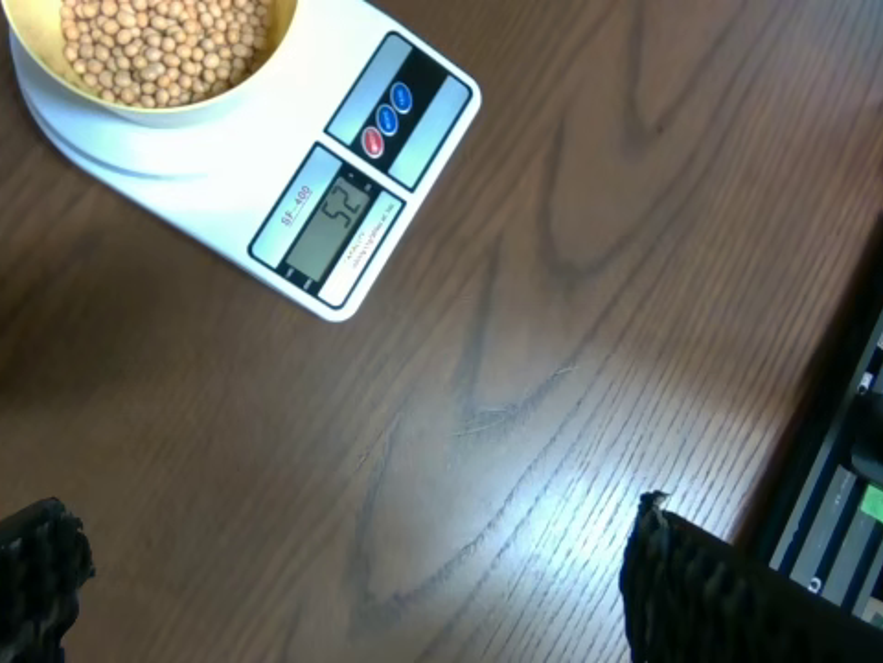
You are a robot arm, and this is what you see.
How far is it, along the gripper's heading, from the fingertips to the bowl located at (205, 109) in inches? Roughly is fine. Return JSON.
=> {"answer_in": 7}
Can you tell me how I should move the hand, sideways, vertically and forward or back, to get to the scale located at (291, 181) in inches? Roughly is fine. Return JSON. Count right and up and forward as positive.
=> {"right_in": -1, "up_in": 0, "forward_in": 9}
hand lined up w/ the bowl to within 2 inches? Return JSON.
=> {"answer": false}
